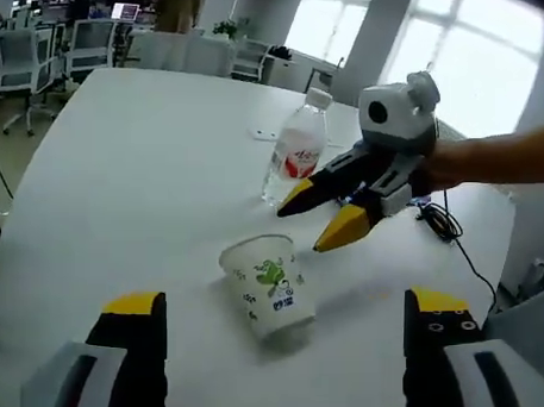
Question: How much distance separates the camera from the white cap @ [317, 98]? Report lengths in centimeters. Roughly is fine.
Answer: 28

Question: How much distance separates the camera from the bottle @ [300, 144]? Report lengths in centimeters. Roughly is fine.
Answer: 30

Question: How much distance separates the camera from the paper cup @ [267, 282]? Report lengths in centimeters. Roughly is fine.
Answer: 19

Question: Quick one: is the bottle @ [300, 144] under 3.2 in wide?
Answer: yes

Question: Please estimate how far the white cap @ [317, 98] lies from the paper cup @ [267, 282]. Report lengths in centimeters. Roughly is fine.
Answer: 21

